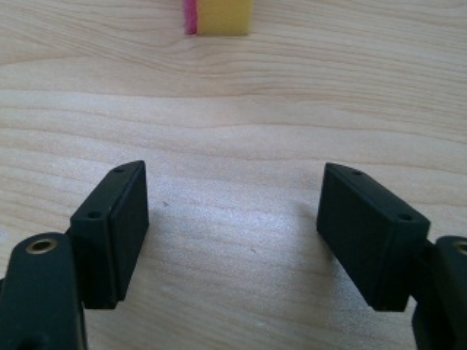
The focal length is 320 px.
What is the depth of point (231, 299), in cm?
9.6
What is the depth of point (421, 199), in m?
0.113
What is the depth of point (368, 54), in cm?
14.9
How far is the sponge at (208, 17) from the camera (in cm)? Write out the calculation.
True span ≈ 3.0 cm
Opposite edges: (186, 17), (250, 17)
Apparent span = 250 - 186 = 64 px
Distance from the camera = focal length × true span / apparent span = 320 × 3.0 / 64 = 15.0 cm
